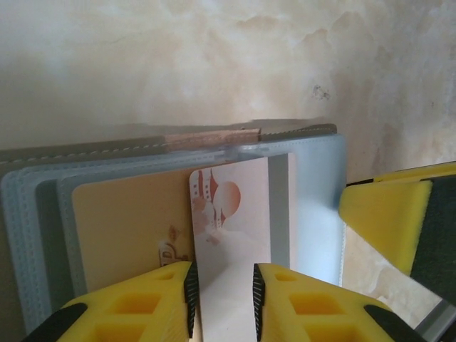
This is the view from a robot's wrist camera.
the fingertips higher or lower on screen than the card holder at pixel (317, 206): lower
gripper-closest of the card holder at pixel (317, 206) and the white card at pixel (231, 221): white card
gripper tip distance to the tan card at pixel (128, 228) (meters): 0.036
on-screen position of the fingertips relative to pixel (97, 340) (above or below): above
